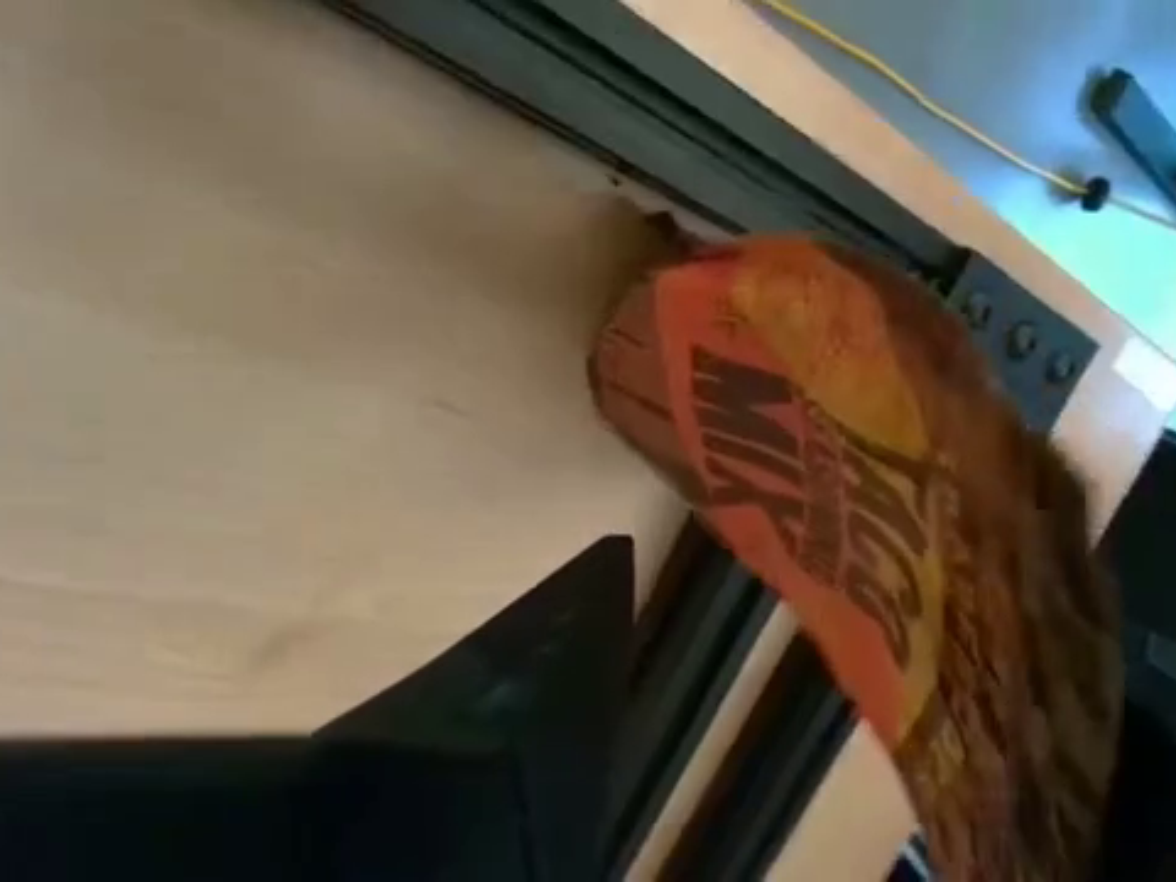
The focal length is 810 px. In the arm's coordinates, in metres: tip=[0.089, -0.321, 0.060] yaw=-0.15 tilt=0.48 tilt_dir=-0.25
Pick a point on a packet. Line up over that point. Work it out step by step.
Packet: pixel (890, 540)
Spot straight below the gripper: (615, 434)
Error right in the picture ≈ 0.009 m
Error up in the picture ≈ 0.009 m (as if seen from straight overhead; perspective puts the point's pixel below the landing spot)
Picture right, in the arm's axes = (cos(yaw), sin(yaw)) = (cos(-0.15), sin(-0.15)) = (0.989, -0.149)
Picture up, in the arm's axes = (-sin(yaw), cos(yaw)) = (0.149, 0.989)
Move = error right * picture right + error up * picture up = 0.009 * (0.989, -0.149) + 0.009 * (0.149, 0.989) = (0.010, 0.008) m
Goal = tip + move = (0.089, -0.321) + (0.010, 0.008) = (0.099, -0.313) m
Distance to move = sqrt(0.010^2 + 0.008^2) = 0.013 m
Already lined up (within 0.02 m)? 0.013 < 0.02, so yes
